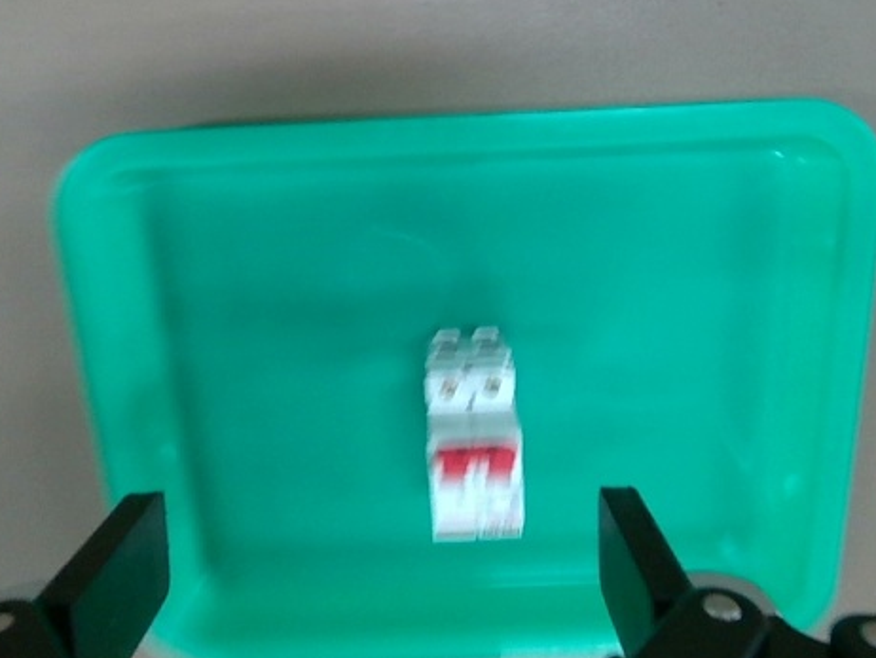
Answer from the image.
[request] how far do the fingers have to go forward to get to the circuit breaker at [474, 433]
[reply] Approx. 11.6 cm.
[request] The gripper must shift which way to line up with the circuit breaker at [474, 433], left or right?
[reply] For the circuit breaker at [474, 433], it's right.
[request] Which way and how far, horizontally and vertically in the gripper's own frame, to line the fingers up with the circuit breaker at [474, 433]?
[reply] Go 2.9 cm to the right and 3.1 cm down.
